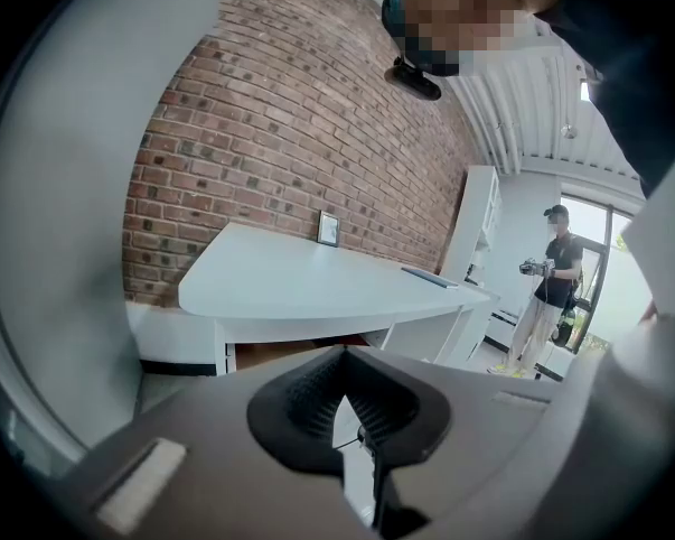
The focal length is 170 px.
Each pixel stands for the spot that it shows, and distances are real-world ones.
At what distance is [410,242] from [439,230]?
461mm

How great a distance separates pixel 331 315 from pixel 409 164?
3.744 ft

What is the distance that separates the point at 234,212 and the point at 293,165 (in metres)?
0.296

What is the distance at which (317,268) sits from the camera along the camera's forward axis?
30.1cm

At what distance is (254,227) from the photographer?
24.16 inches

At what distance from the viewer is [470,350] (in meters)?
1.173

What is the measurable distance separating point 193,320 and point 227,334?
24.74 inches

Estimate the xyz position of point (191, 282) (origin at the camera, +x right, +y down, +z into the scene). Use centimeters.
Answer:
(-11.9, 1.1, 11.5)

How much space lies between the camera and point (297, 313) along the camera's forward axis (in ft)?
0.469

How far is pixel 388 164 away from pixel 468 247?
1104 millimetres

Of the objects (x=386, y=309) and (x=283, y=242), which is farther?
(x=283, y=242)

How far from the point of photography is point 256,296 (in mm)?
138

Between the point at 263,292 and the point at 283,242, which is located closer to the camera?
the point at 263,292

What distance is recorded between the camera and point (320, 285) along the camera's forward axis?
21.7cm

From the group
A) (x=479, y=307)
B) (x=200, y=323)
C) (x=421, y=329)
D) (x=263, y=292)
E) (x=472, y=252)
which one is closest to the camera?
(x=263, y=292)

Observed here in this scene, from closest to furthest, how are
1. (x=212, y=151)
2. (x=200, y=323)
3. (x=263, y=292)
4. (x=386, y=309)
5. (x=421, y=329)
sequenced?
1. (x=263, y=292)
2. (x=386, y=309)
3. (x=212, y=151)
4. (x=200, y=323)
5. (x=421, y=329)

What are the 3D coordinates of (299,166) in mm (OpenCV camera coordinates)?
(-158, -423, 620)

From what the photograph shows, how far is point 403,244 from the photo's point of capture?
1146 mm

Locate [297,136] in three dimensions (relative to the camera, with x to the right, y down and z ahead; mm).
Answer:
(-166, -537, 566)

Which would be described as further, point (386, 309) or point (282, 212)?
point (282, 212)

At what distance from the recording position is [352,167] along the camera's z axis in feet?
2.428

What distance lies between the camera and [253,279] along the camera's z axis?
169mm

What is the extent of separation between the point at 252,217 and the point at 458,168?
1.817m
